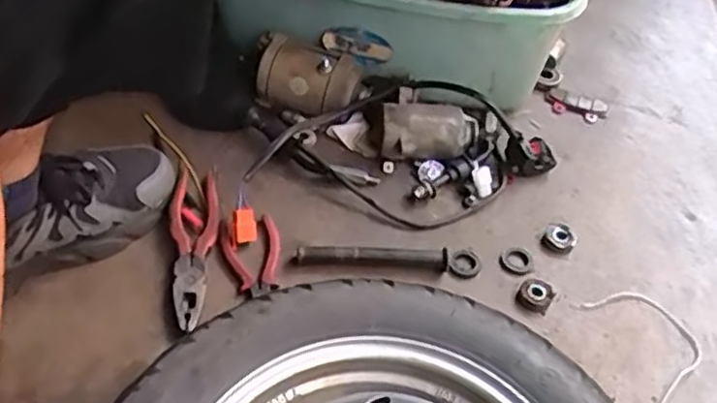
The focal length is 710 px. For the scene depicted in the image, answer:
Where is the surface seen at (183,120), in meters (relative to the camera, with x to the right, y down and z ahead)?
(-0.197, -0.091, 0.794)

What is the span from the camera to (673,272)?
2.339 feet

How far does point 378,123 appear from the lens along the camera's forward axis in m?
0.784

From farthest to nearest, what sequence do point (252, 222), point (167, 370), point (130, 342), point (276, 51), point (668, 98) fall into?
point (668, 98) > point (276, 51) > point (252, 222) > point (130, 342) > point (167, 370)

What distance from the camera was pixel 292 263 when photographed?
67.8cm

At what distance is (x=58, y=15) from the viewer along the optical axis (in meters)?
0.388

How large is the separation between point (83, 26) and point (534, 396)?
37.7 centimetres

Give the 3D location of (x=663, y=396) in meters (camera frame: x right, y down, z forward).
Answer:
(0.268, 0.172, 0.621)

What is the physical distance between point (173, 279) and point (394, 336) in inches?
9.06

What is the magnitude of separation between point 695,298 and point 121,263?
1.819 ft

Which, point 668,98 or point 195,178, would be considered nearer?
point 195,178

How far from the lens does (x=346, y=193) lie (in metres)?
0.738

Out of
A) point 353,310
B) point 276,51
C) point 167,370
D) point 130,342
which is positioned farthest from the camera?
point 276,51

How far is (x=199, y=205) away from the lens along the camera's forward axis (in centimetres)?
72.6

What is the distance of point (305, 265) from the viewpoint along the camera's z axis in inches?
26.46

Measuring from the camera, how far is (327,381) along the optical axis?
514 millimetres

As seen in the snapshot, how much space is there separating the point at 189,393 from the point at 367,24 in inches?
17.86

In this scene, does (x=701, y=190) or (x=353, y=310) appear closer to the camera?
(x=353, y=310)

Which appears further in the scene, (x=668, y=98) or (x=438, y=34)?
(x=668, y=98)

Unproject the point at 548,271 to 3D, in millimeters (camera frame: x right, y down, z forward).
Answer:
(192, 71, 713)

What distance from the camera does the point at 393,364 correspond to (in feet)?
1.717

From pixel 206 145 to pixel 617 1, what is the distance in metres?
0.625

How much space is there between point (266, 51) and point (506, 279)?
1.180ft
